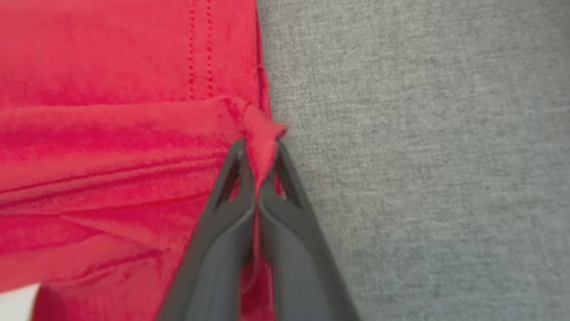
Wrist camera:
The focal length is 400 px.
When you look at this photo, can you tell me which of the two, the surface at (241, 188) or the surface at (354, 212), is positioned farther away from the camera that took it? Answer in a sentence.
The surface at (354, 212), it's more distant.

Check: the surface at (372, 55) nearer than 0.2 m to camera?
yes

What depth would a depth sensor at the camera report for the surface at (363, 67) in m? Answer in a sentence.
It's about 0.114 m away.

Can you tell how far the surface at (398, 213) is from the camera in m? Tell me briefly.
About 0.105 m from the camera.

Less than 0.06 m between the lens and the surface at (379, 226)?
no

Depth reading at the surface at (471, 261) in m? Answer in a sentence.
It's about 0.103 m away.

